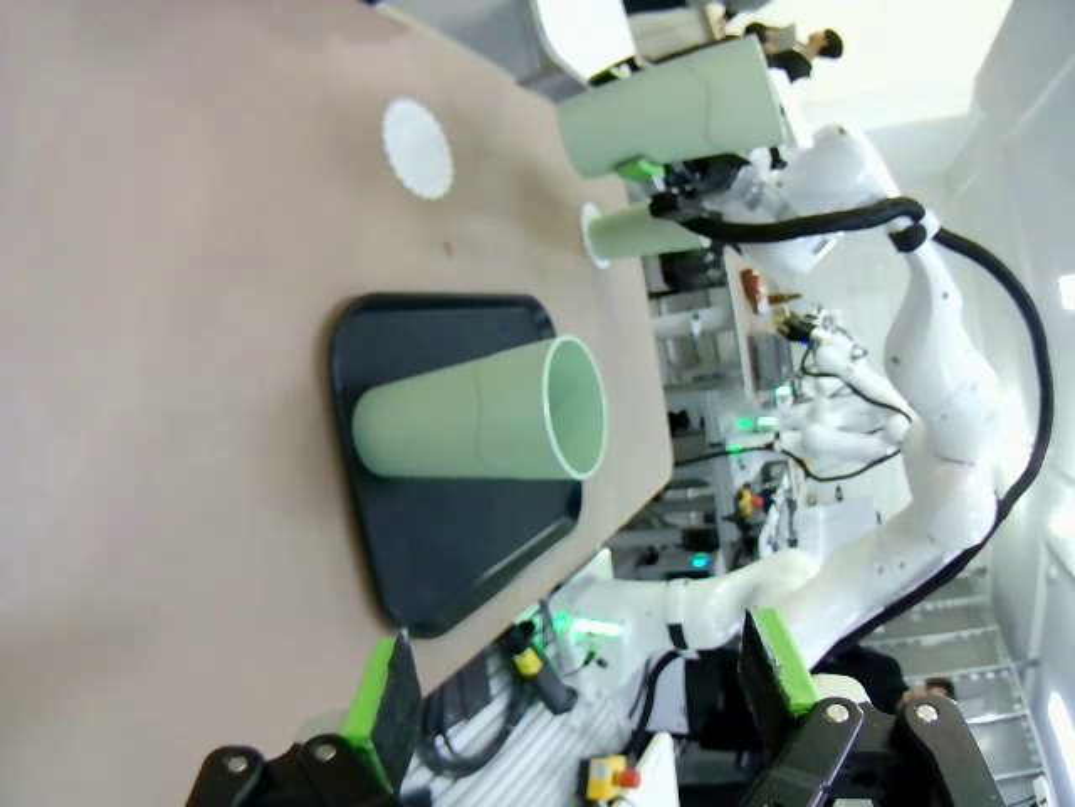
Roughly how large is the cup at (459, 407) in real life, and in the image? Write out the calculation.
Physical size ~ 17.4 cm
Endpoints: (355, 407), (608, 407)
Apparent size = 608 - 355 = 253 px
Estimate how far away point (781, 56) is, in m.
2.723
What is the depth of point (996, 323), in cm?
368.7
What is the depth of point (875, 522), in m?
2.116
